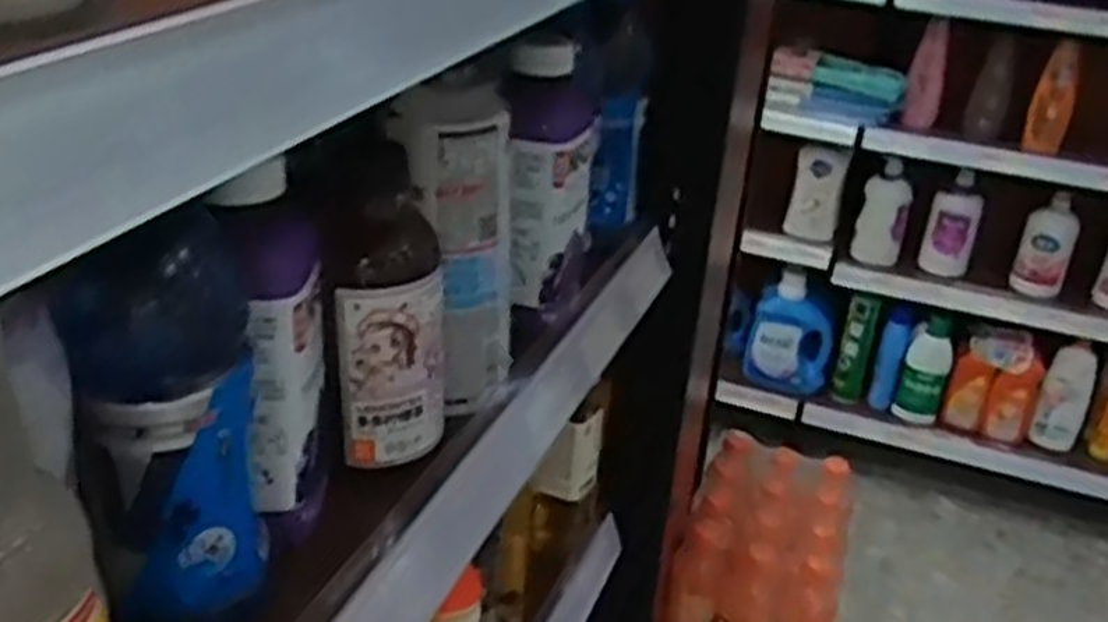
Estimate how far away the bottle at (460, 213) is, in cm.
56.8
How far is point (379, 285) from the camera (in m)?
0.495
